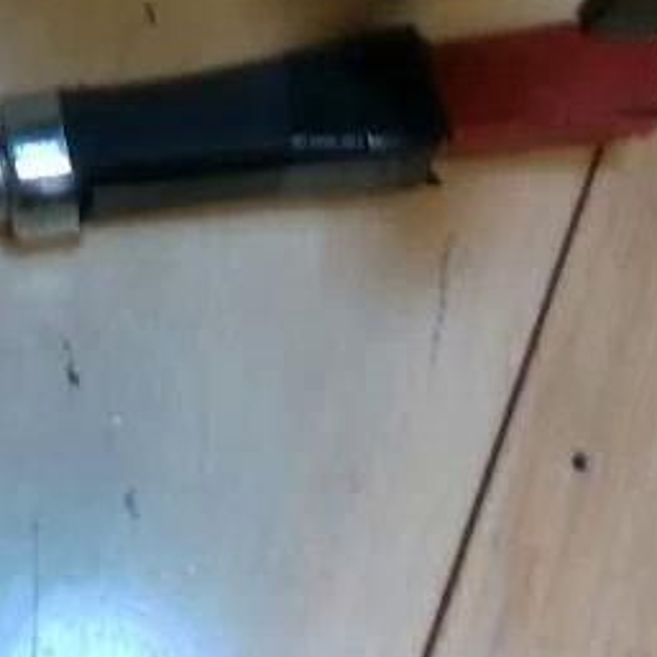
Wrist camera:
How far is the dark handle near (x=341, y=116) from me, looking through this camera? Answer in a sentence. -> Its depth is about 29.0 cm.
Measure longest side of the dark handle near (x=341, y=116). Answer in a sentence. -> I make the dark handle near (x=341, y=116) about 7.1 cm.
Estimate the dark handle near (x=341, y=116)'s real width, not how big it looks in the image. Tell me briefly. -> 2.3 cm or so.
